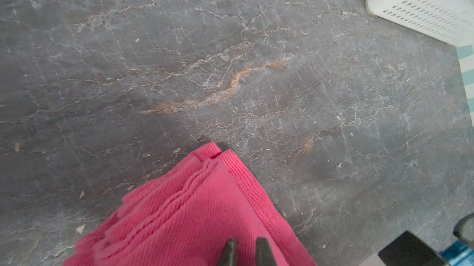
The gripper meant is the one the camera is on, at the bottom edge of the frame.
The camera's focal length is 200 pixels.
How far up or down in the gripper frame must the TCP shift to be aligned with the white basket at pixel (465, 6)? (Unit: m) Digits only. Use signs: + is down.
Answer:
-0.119
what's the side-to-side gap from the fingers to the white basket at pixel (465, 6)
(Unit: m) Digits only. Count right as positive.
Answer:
0.304
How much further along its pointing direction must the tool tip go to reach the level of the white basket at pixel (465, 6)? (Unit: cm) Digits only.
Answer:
26.2
